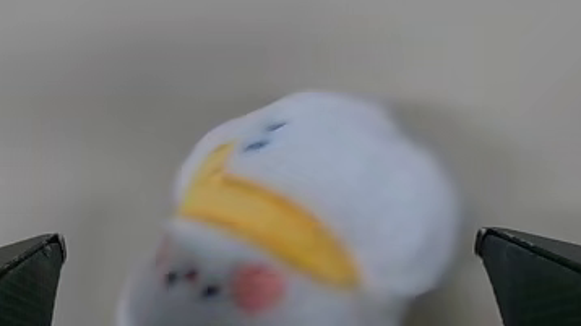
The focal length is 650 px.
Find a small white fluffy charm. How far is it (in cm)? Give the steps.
Location: (314, 221)
Edge pixels: (170, 218), (399, 321)
Span in pixels = sqrt((399 - 170)^2 + (321 - 218)^2) = 251 px
Real span ≈ 4.2 cm
Depth = focal length * real span / span in pixels = 650 * 4.2 / 251 = 10.9 cm
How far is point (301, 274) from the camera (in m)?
0.100
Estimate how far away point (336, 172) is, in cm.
10.8
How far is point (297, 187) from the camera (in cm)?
10.6
